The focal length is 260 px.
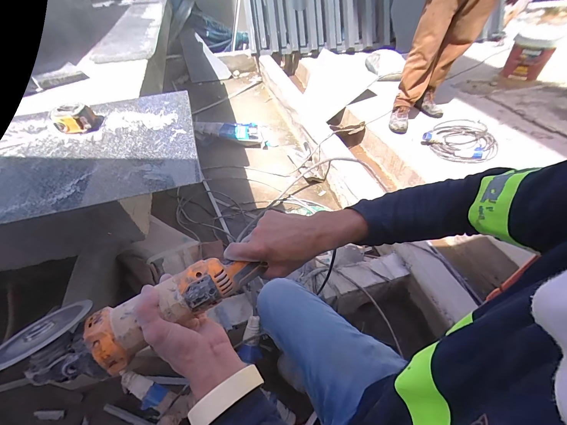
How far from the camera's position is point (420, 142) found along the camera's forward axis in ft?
5.268

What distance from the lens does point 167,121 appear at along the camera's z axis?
565mm

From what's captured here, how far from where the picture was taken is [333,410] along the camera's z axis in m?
0.449

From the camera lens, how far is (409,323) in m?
0.949

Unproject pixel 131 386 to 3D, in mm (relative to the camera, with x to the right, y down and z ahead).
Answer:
(-425, 486, 739)

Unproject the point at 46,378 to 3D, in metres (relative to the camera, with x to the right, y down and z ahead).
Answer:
(-0.265, 0.186, 0.295)

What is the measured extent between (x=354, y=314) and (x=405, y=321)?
0.179 m

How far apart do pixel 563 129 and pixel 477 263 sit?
1396 millimetres

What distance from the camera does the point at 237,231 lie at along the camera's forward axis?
1.413 meters

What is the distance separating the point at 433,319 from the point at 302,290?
64.2 centimetres

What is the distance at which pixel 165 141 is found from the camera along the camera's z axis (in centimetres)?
51.1

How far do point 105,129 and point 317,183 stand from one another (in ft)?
3.889

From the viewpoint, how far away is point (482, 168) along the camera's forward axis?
5.075ft

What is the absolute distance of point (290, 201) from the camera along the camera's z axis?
148.7 cm

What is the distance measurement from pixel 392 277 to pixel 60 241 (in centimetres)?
90.5

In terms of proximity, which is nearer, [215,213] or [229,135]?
[215,213]

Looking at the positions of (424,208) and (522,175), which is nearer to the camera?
(522,175)

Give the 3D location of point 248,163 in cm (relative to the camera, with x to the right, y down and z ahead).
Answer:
(-23.2, -32.9, 177.5)

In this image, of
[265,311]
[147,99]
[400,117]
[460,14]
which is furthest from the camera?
[400,117]

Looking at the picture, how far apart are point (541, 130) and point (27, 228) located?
2.517 metres

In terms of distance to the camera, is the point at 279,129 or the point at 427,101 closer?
the point at 427,101

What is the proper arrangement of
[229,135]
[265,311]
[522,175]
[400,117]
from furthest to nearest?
[229,135] > [400,117] > [265,311] > [522,175]

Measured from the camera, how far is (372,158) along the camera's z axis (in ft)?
5.957
